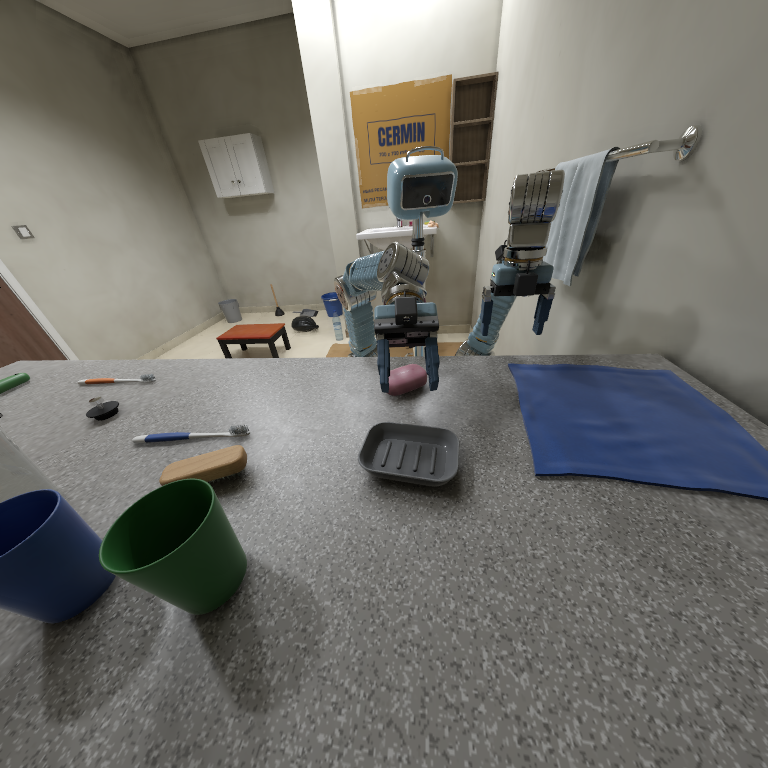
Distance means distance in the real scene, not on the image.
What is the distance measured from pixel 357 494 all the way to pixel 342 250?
264.4 cm

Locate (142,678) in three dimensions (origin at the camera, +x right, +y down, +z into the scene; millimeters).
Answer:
(-184, 224, 208)

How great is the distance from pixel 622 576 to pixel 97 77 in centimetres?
460.3

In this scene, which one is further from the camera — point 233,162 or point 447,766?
point 233,162

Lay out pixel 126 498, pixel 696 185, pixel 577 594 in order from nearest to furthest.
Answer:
pixel 577 594
pixel 126 498
pixel 696 185

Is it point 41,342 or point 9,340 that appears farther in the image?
point 41,342

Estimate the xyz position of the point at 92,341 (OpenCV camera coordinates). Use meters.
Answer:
(-2.589, -0.377, 2.426)

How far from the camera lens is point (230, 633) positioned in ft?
0.743

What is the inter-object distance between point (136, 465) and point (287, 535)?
28.0 centimetres

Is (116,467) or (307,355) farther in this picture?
(307,355)

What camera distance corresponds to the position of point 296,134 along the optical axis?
290.9 centimetres

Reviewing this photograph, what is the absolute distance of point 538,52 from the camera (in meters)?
1.147

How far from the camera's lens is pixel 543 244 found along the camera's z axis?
453 mm

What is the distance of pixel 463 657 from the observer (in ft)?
0.668

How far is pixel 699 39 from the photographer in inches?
18.44

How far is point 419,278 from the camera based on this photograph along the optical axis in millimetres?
470

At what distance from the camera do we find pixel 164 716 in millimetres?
191

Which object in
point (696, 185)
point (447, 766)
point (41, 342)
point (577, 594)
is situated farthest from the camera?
point (41, 342)

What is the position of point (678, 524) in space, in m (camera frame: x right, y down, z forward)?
(0.290, 0.138, 0.269)

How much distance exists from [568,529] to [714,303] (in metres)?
0.477

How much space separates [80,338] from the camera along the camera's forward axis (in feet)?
7.682

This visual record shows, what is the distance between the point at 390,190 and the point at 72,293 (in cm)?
304.0

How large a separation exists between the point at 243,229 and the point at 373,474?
165.12 inches
